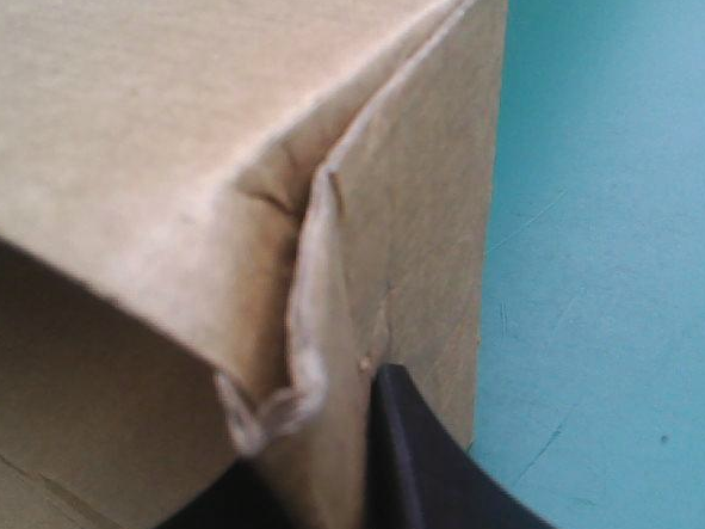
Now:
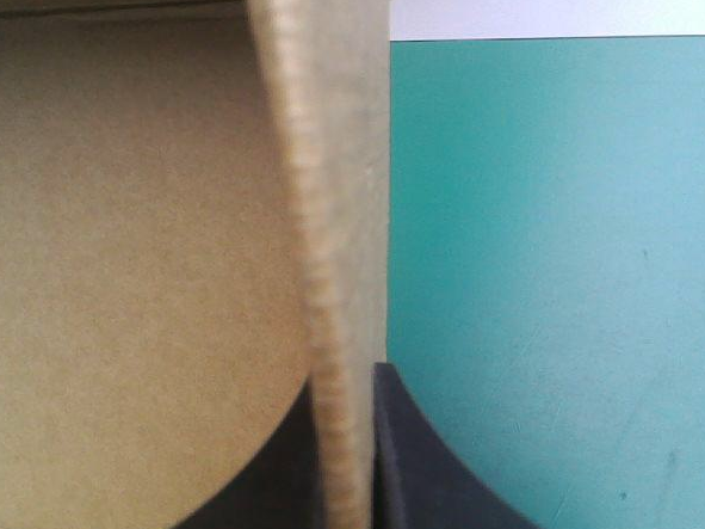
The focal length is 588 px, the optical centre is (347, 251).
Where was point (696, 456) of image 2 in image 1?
out of view
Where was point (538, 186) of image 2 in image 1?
[597, 21]
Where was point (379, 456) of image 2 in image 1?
on the gripper
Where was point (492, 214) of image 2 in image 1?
[523, 44]
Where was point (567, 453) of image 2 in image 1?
[581, 363]
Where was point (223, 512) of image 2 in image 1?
on the gripper
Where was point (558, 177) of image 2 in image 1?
[628, 14]
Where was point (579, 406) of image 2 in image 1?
[612, 299]
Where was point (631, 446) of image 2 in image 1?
[694, 367]
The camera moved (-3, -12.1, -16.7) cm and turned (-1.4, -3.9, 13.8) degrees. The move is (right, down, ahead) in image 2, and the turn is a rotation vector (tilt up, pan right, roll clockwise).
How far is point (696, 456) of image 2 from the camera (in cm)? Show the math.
Same point in image 1: out of view, so can't triangulate
Depth by eye ≈ 36.7 cm
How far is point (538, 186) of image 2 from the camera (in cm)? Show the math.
Same point in image 1: (597, 21)
Lens distortion: small
Without the rotation = (597, 21) rotated by (1.4, 3.9, -13.8) degrees = (581, -63)
Parallax in y = -63 − 186 = -249 px
Pixels from centre = -63 − 251 = -314 px
Depth = (focal length × move down − pixels from centre × move ahead) / parallax = (588 × (-12.1) − (-314) × (-16.7)) / (-249) = (-7114.8 − 5243.8) / (-249) = -12358.6 / (-249) = 49.6 cm
